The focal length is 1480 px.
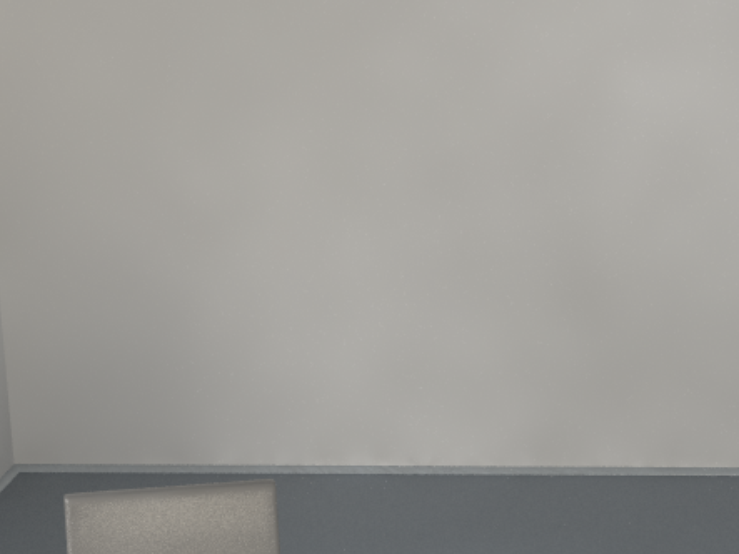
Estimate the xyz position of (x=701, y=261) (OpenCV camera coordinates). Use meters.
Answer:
(1.45, -0.07, 6.41)

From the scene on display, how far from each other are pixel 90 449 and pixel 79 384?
31 cm

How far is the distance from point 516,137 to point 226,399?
1750 mm

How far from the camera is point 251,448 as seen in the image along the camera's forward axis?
6750 millimetres

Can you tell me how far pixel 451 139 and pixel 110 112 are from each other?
4.77 feet

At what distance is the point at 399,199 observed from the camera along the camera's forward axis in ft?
21.2

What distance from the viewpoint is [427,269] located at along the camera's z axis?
6.52m

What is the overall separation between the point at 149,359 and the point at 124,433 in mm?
369

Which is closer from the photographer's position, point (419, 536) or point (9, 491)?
point (419, 536)

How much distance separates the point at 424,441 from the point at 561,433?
2.04 feet

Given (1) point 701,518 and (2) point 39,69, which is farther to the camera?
(2) point 39,69

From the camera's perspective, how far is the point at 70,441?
681 cm

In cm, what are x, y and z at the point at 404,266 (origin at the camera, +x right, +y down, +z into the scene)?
(16, -5, 652)

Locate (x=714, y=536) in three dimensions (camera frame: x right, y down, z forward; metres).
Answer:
(1.40, 1.05, 5.85)

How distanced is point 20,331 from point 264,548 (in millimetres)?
3510

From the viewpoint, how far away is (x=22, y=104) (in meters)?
6.52

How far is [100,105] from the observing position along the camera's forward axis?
6.49 m

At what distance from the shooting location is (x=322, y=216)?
6.51 meters

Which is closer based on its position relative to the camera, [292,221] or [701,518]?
[701,518]

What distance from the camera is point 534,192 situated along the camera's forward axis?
21.0 feet

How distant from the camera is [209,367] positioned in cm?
669
